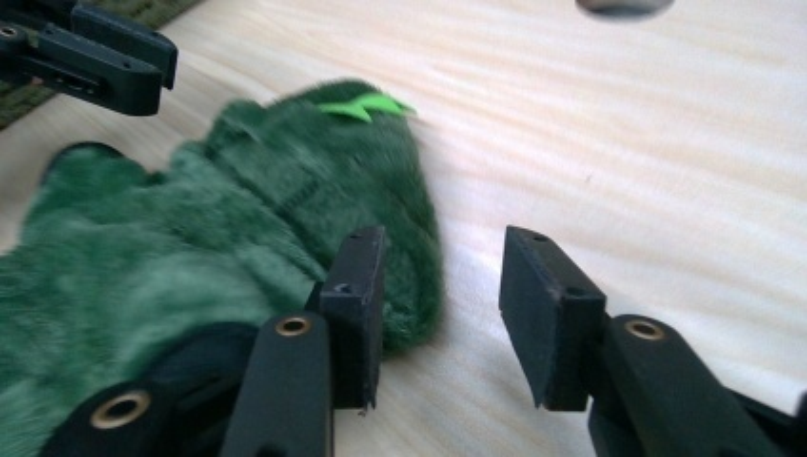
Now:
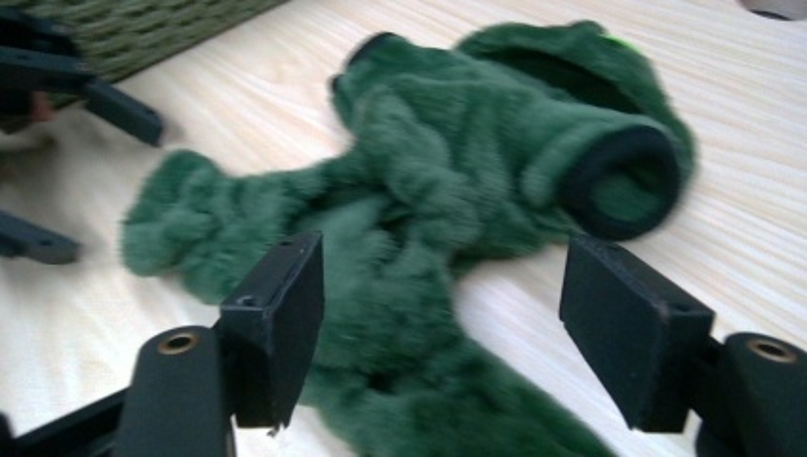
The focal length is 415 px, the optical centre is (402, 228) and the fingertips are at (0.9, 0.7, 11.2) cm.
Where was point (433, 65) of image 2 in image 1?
[106, 190]
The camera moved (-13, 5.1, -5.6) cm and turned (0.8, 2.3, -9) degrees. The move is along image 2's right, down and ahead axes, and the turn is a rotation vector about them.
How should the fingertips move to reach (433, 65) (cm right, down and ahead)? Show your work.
In image 1: (106, 190)
Lens distortion: small
Corrected for the turn = (106, 190) rotated by (-0.8, -2.3, 9) degrees = (90, 146)
Disparity in x = 90 - 433 = -343 px
Pixels from centre = 90 - 402 = -312 px
Depth = (focal length * move right - pixels from centre * move ahead) / disparity = (415 * (-13) - (-312) * (-5.6)) / (-343) = (-5395 - 1747.2) / (-343) = -7142.2 / (-343) = 20.8 cm
Right of the camera = (x - centre x) * depth / focal length = (433 - 402) * 20.8 / 415 = 1.6 cm
Down from the camera = (y - centre y) * depth / focal length = (65 - 228) * 20.8 / 415 = -8.2 cm
Offset = (right, down, depth) - fingertips = (1.6, -8.2, 20.8) - (0.9, 0.7, 11.2) = (0.7, -8.9, 9.6) cm
Between the fingers? no
